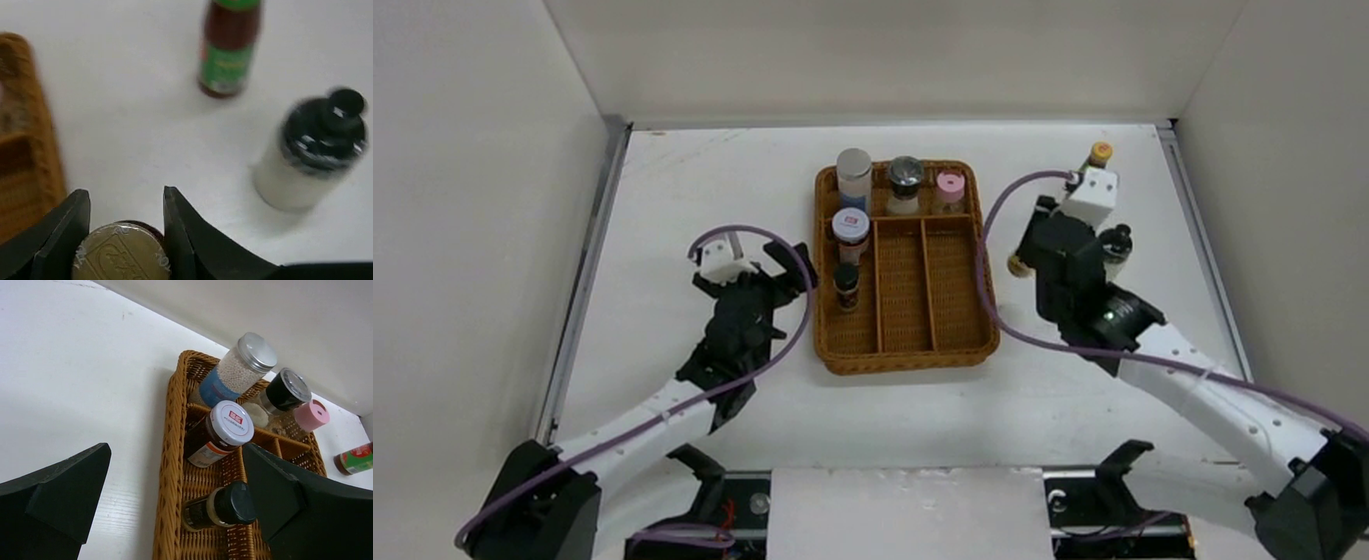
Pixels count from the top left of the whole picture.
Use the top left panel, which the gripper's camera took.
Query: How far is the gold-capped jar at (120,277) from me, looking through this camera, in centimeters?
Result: It's 9.8cm away.
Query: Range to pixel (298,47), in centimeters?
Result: It's 45.6cm away.
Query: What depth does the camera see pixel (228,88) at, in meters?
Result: It's roughly 0.402m from the lens.
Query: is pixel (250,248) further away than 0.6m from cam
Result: No
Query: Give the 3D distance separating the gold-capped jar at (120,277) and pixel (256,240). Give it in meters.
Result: Around 0.280m, point to point.
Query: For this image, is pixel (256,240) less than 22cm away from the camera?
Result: No
